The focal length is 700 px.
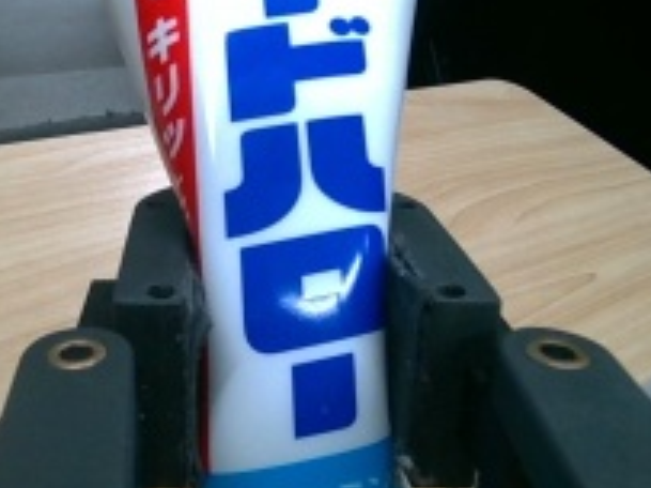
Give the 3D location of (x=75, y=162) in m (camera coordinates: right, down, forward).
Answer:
(-0.126, -0.041, 0.335)

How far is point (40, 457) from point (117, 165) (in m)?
0.306

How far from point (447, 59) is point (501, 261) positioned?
3.557 ft

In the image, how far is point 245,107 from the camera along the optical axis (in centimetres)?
8.6

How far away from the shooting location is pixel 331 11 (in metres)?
0.087

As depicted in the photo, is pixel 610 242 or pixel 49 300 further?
pixel 610 242

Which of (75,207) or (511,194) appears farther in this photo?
(511,194)

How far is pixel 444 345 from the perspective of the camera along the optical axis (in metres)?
0.083

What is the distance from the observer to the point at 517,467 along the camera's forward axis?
77 mm

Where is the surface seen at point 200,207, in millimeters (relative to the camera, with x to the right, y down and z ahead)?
(-16, -5, 86)

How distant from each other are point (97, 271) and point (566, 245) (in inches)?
9.83

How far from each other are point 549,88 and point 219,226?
1.249 metres

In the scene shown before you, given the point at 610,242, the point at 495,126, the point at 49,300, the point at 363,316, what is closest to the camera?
the point at 363,316

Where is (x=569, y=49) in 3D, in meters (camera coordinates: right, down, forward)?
(0.389, -0.318, 1.200)

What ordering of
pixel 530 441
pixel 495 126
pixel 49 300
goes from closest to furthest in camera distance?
1. pixel 530 441
2. pixel 49 300
3. pixel 495 126

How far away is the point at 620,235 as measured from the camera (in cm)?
42.2

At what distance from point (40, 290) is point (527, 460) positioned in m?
0.241

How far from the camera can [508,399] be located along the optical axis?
7.5cm

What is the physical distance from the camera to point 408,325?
0.281 ft

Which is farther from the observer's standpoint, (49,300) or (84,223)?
(84,223)

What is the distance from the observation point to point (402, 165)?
41.7 centimetres

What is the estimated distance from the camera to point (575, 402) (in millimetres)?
70
